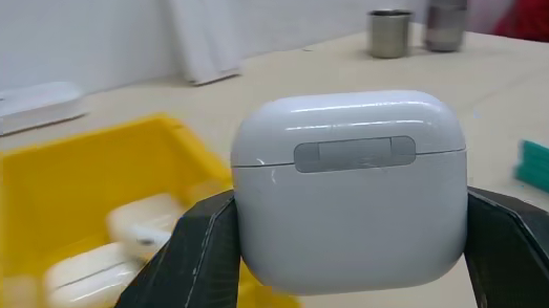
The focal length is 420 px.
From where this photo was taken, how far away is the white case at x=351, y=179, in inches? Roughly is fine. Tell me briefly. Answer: The range from the camera to the white case at x=351, y=179 is 3 inches.
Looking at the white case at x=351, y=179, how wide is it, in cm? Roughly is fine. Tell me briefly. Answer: The physical width of the white case at x=351, y=179 comes out to 5 centimeters.
